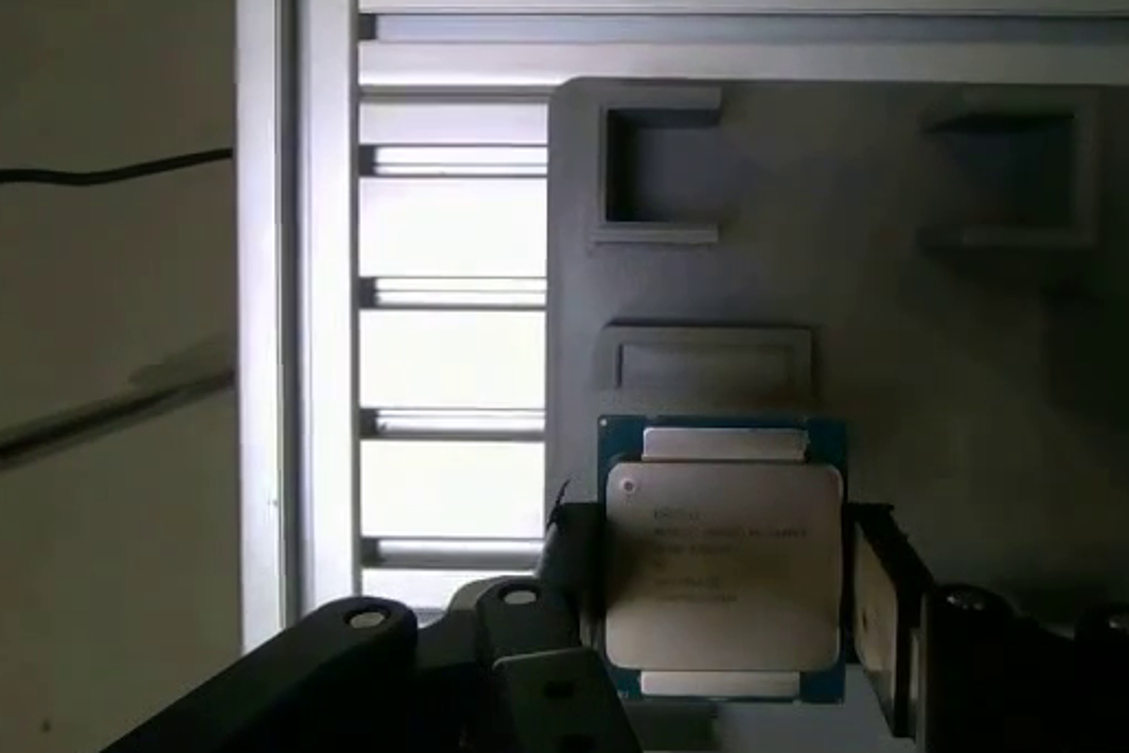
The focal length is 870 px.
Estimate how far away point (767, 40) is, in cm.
25.5
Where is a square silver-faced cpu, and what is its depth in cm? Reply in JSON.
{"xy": [723, 578], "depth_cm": 15.3}
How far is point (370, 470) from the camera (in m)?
0.263
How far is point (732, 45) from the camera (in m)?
0.255
